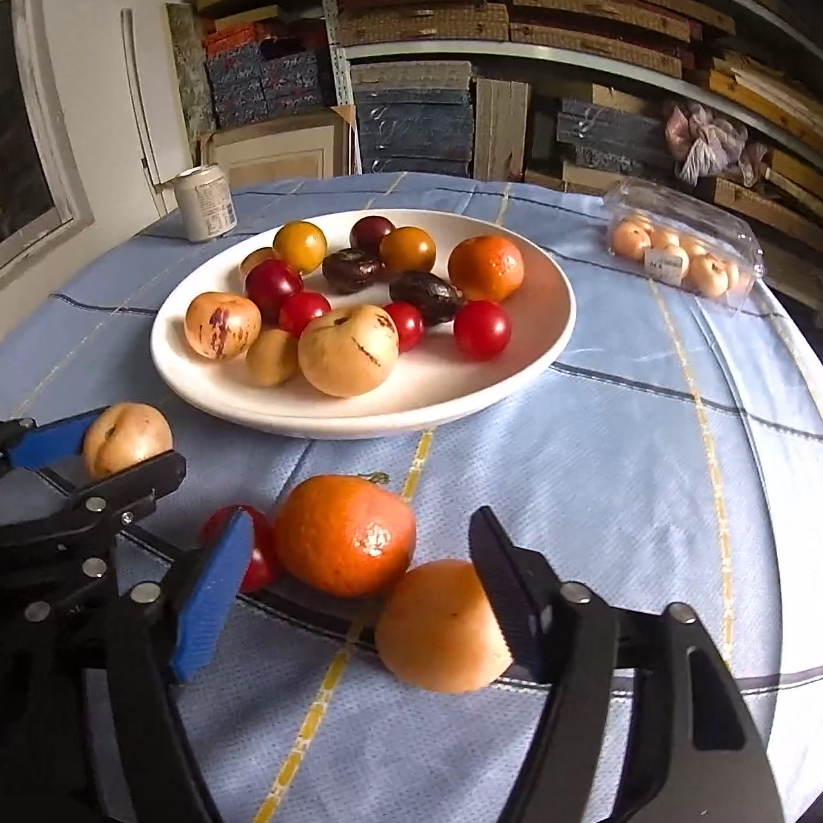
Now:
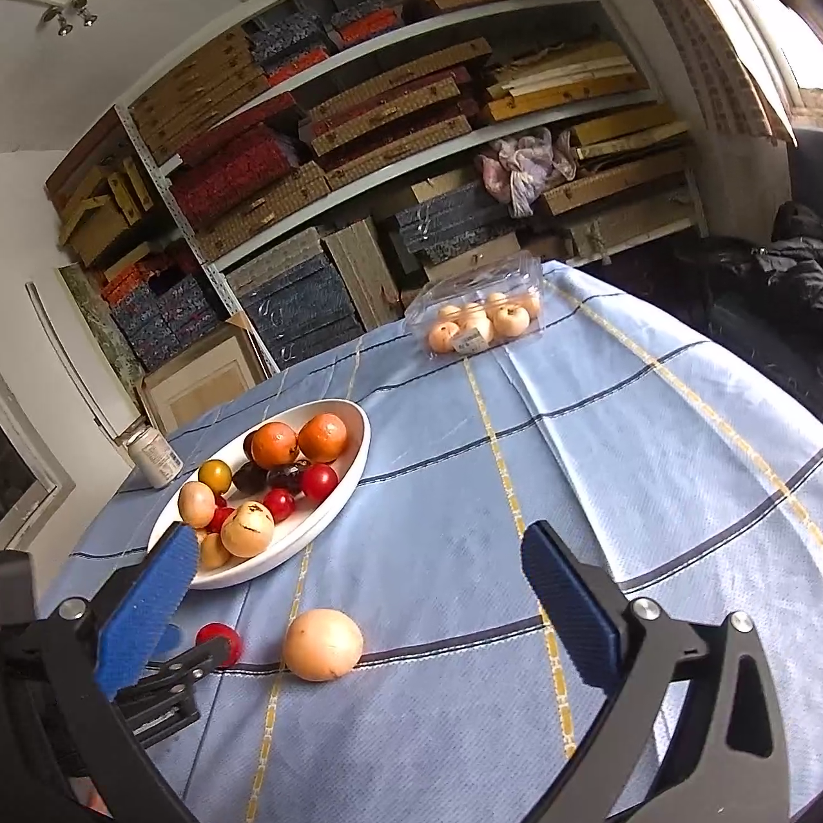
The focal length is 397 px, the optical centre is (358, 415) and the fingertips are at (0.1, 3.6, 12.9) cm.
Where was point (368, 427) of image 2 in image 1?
[572, 292]
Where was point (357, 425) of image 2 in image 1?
[549, 279]
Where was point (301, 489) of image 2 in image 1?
[446, 323]
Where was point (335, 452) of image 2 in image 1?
[503, 296]
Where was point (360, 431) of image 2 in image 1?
[558, 290]
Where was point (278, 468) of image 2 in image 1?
[413, 276]
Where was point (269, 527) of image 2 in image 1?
[391, 361]
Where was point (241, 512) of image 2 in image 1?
[358, 318]
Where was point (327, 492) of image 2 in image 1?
[496, 350]
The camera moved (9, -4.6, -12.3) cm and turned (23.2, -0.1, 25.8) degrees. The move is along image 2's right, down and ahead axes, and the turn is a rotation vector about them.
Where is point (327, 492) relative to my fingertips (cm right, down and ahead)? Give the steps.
Match in image 1: (496, 350)
Lens distortion: small
Without the rotation = (496, 350) rotated by (-23.2, 0.1, -25.8) degrees = (489, 454)
Shift in x = 489 − 327 = 162 px
Pixels from centre = 489 − 358 = 131 px
Depth = (focal length × move right − pixels from centre × move ahead) / shift = (397 × 9 − 131 × (-12.3)) / 162 = (3573 − (-1611.3)) / 162 = 5184.3 / 162 = 32.0 cm
Right of the camera = (x − centre x) × depth / focal length = (327 − 358) × 32.0 / 397 = -2.5 cm
Down from the camera = (y − centre y) × depth / focal length = (492 − 415) × 32.0 / 397 = 6.2 cm
From the fingertips = (right, down, depth) − fingertips = (-2.5, 6.2, 32.0) − (0.1, 3.6, 12.9) = (-2.6, 2.6, 19.1) cm
If I closed now, would that point be between the fingertips? no
